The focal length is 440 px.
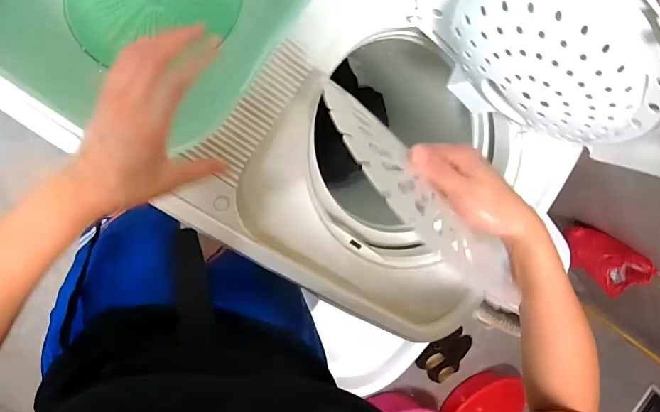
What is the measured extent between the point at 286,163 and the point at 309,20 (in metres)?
0.137

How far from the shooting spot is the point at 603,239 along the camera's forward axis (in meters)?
1.110

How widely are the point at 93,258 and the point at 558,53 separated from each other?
517 millimetres

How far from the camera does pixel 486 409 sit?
6.371ft

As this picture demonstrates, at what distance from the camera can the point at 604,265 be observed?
3.528 ft

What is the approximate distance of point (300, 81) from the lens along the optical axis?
38.1cm

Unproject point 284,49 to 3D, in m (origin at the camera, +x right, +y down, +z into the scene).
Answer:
(-0.036, -0.140, 0.372)

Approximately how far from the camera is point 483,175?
13.44 inches

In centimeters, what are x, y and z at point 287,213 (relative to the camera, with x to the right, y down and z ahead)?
(-4.1, 0.7, 42.3)

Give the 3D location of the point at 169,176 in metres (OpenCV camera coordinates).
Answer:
(-0.117, -0.022, 0.303)

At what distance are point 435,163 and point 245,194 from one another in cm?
18.0

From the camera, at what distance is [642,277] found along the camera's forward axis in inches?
43.05

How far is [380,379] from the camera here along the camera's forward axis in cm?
116.8

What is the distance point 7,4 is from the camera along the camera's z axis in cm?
51.5

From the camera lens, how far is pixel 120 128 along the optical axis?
0.272 meters
